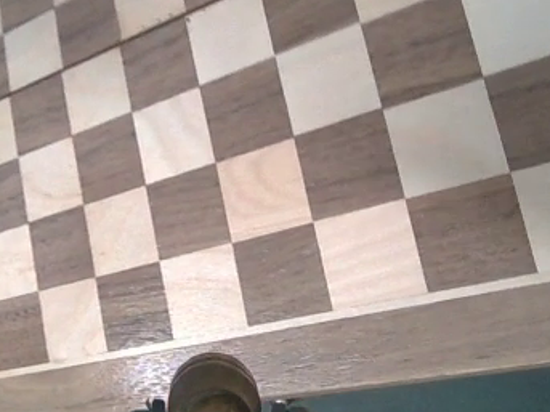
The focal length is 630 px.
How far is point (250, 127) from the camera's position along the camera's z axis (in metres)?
0.22

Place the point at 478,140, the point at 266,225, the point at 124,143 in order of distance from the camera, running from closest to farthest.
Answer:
1. the point at 478,140
2. the point at 266,225
3. the point at 124,143

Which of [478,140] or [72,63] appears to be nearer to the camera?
[478,140]

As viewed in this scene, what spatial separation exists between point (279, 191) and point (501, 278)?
7.4cm

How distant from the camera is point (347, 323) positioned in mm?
205

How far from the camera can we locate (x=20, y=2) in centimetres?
27.0

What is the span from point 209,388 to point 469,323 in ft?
0.35

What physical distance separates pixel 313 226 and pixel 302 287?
21mm

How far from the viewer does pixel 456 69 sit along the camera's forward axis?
199 mm

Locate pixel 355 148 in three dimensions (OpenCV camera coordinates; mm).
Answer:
(25, -19, 208)

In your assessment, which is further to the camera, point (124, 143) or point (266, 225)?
point (124, 143)

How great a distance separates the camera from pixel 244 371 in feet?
0.39

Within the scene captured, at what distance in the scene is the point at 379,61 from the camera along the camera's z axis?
8.17 inches

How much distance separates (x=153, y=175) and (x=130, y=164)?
0.45 inches

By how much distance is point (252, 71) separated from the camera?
0.735 ft

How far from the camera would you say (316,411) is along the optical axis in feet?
0.76

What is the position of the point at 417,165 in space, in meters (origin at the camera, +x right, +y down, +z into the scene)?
(0.043, -0.012, 0.201)

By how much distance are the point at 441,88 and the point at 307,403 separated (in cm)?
11.9

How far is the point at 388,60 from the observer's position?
0.678 ft

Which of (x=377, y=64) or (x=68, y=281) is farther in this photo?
(x=68, y=281)

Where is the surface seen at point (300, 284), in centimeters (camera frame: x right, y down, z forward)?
(0.8, 2.6, 21.2)

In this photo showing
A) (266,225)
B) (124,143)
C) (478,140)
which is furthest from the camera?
(124,143)
